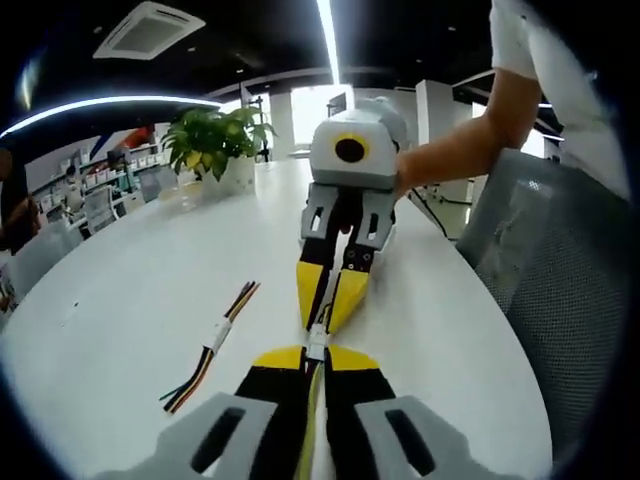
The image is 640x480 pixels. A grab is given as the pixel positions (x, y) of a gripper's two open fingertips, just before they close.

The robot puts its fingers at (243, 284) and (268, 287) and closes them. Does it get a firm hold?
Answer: No

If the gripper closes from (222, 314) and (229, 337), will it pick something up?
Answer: No

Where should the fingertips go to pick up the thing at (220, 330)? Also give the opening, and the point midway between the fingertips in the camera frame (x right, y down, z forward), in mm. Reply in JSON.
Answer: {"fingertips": [[212, 323], [240, 330]], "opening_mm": 31, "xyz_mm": [-81, 69, 165]}

